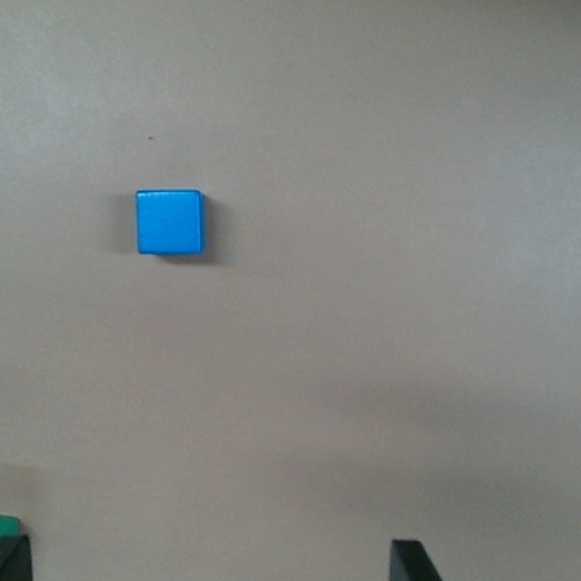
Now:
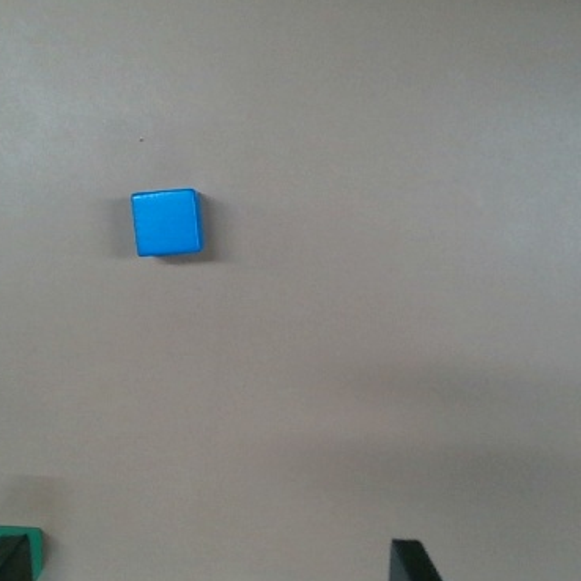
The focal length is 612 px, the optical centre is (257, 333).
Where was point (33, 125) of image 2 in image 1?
[44, 114]
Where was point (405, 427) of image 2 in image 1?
[391, 444]
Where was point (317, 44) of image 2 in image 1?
[333, 57]
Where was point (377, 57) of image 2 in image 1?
[391, 74]
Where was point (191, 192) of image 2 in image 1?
[196, 194]
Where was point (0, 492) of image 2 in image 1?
out of view
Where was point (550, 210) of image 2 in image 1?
[551, 239]
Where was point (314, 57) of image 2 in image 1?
[329, 69]
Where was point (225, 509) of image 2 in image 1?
[206, 512]
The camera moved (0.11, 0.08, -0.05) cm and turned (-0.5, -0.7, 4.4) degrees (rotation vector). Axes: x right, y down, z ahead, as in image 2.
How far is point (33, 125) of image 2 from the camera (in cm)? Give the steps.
In image 1: (44, 114)
Lens distortion: small
Corrected for the turn = (44, 114) rotated by (0.5, 0.7, -4.4) degrees = (35, 126)
Disparity in x = 35 - 33 = 2 px, too small to triangulate
Depth by eye ≈ 50.8 cm
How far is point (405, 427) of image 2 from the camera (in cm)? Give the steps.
In image 1: (391, 444)
Lens distortion: small
Corrected for the turn = (391, 444) rotated by (0.5, 0.7, -4.4) degrees = (407, 428)
Disparity in x = 407 - 405 = 2 px, too small to triangulate
Depth by eye ≈ 56.6 cm
